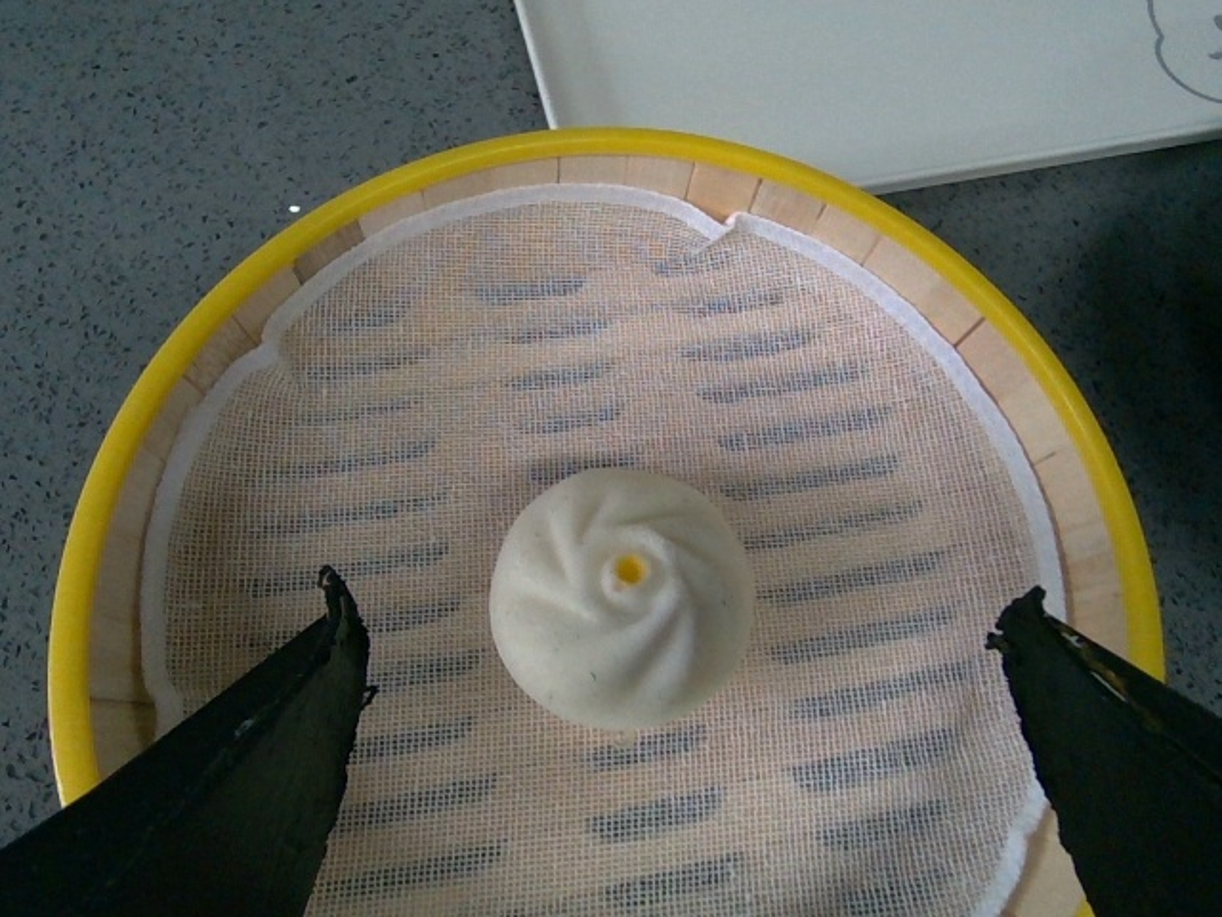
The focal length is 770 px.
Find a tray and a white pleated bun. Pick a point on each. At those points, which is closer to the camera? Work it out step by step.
Tray: pixel (860, 79), depth ≈ 28.4 cm
White pleated bun: pixel (621, 598), depth ≈ 14.4 cm
Depths: 14.4 < 28.4
Closer to the camera: white pleated bun
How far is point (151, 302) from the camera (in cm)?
23.1
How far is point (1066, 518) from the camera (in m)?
0.175
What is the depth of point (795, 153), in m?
0.267
